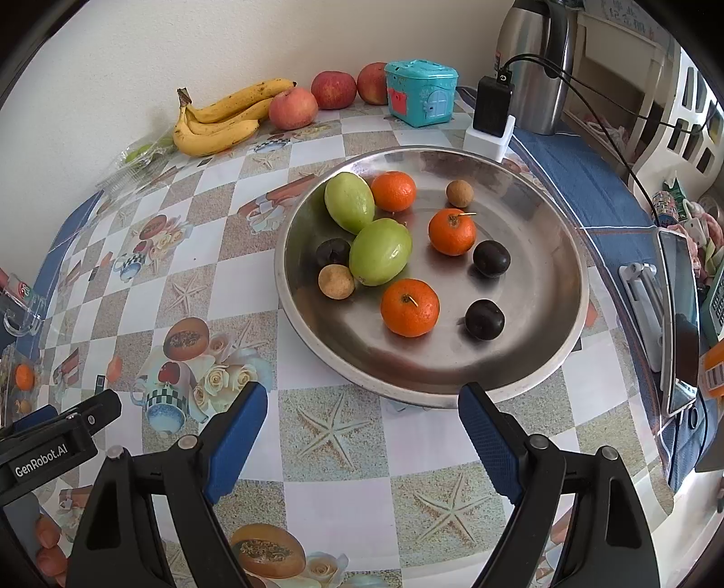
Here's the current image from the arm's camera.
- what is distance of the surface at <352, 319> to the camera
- 19.2cm
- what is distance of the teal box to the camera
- 25.6cm
